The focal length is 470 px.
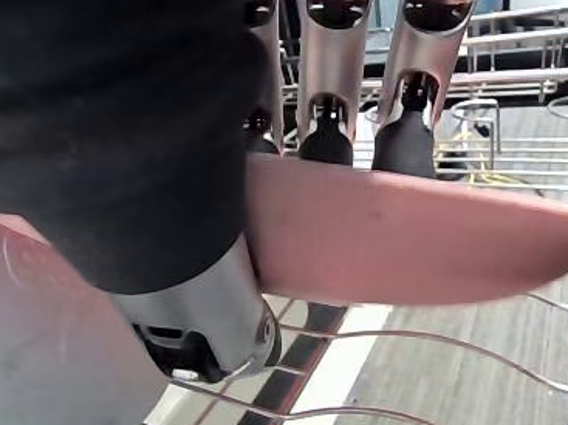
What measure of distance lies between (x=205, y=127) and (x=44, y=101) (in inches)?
0.77

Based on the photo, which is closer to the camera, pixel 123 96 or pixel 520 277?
pixel 123 96

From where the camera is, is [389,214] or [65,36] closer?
[65,36]

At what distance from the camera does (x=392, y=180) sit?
100mm

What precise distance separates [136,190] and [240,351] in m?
0.06

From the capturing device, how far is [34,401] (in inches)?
4.95

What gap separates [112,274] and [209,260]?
0.02m

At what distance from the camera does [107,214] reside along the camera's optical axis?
6.8 centimetres

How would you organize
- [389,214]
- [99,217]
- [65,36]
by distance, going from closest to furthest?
[65,36] < [99,217] < [389,214]

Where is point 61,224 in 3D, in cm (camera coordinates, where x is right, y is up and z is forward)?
(-3.4, -0.2, 7.1)

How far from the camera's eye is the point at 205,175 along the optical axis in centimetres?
7.0

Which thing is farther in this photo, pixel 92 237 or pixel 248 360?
pixel 248 360

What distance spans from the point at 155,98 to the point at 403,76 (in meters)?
0.08

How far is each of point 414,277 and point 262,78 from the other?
62 mm

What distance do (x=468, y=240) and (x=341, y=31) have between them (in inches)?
2.32

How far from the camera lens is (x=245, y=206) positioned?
91 millimetres

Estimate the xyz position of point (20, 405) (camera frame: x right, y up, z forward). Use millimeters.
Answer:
(-71, -52, 124)

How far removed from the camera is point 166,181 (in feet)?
0.22

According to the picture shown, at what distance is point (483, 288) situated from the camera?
0.11 meters

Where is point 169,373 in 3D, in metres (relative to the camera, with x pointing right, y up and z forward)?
(-0.028, -0.039, 0.112)

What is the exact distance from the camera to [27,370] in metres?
0.12

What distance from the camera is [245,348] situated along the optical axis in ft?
0.37

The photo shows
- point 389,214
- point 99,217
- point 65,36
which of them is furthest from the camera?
point 389,214
